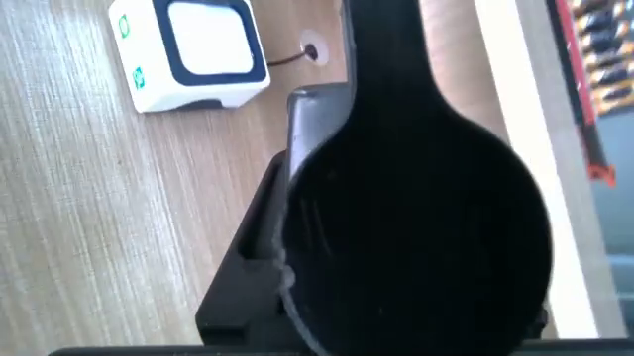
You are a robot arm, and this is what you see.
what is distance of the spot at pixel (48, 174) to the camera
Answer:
~23 cm.
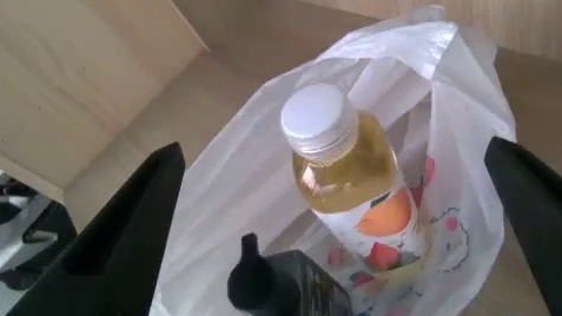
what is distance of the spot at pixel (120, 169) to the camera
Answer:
~54 cm.
